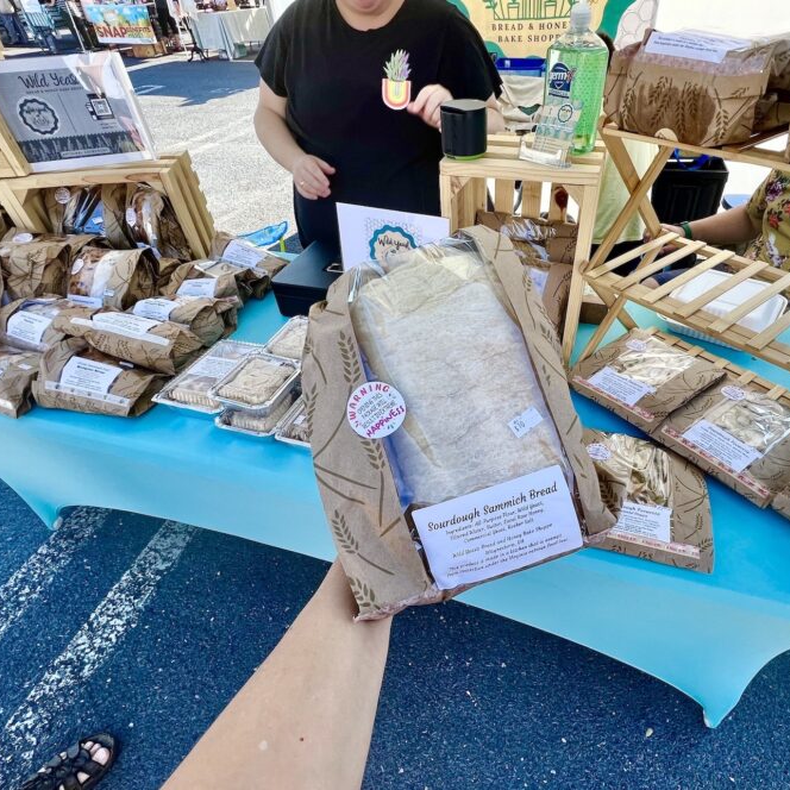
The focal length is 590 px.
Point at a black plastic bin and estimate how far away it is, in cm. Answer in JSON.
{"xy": [689, 189], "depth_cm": 145.0}
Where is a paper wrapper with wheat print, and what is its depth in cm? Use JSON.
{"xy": [437, 414], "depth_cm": 52.2}
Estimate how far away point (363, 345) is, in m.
0.529
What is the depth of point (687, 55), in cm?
57.5
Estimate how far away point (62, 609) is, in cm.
108.4
